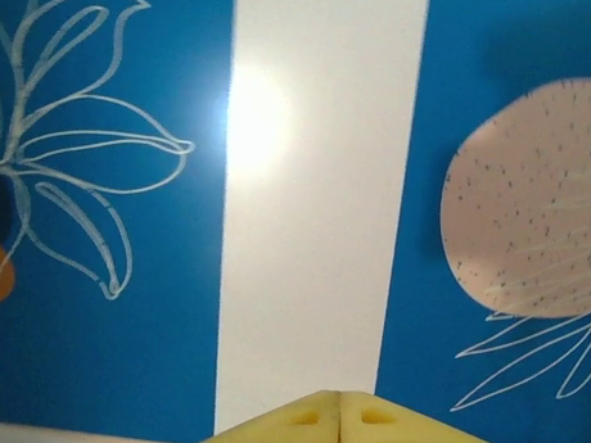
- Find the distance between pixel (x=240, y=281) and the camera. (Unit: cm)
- Around 37.4 centimeters.
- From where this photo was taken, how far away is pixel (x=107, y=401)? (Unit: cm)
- Depth: 41.0 centimeters.
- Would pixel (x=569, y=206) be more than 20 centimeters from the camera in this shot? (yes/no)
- Yes.
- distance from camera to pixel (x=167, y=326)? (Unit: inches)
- It's 15.3 inches away.
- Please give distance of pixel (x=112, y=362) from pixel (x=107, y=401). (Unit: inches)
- About 1.4 inches.
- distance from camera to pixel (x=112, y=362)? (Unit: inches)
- About 15.8 inches.
